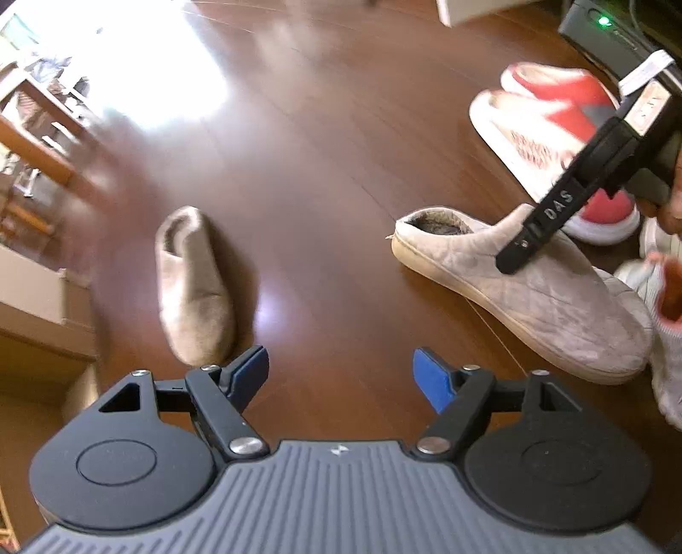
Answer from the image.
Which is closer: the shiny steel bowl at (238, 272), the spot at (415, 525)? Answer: Shiny steel bowl not found.
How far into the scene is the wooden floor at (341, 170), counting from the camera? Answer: 40 centimeters.
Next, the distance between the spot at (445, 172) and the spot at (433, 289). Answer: 15 centimeters.
